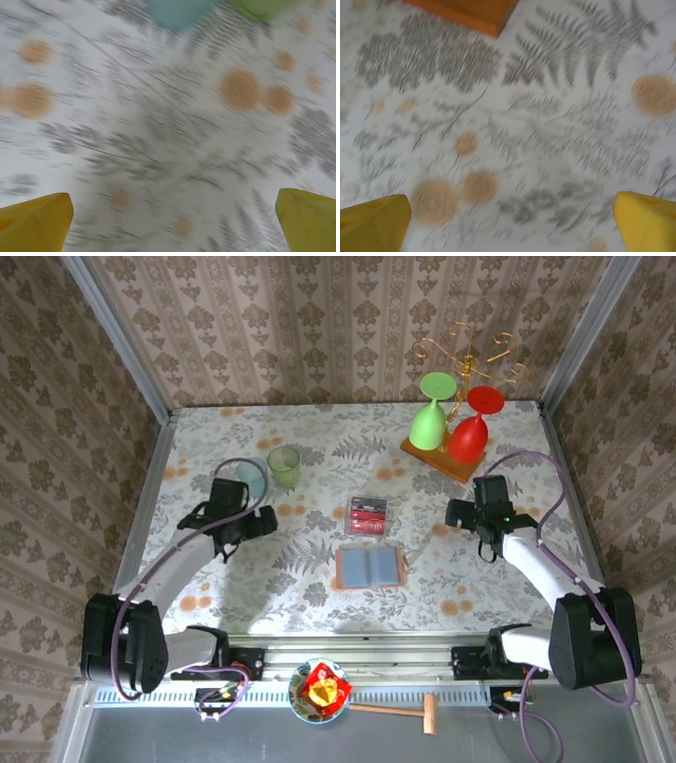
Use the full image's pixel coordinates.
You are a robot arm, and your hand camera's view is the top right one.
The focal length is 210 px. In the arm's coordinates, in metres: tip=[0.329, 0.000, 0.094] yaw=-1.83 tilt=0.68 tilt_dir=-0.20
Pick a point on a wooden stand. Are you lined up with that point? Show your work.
Wooden stand: at (466, 13)
Going straight down, the gripper lands at: (516, 191)
Error right in the picture ≈ -0.042 m
Error up in the picture ≈ 0.159 m
Picture right, in the arm's axes = (cos(yaw), sin(yaw)) = (cos(-1.83), sin(-1.83)) = (-0.256, -0.967)
Picture up, in the arm's axes = (-sin(yaw), cos(yaw)) = (0.967, -0.256)
Move = error right * picture right + error up * picture up = -0.042 * (-0.256, -0.967) + 0.159 * (0.967, -0.256) = (0.165, 0.000) m
Target = tip + move = (0.329, 0.000) + (0.165, 0.000) = (0.494, 0.000) m
Distance to move = sqrt(0.165^2 + 0.000^2) = 0.165 m
Lined up (within 0.02 m)? 0.165 >= 0.02, so no
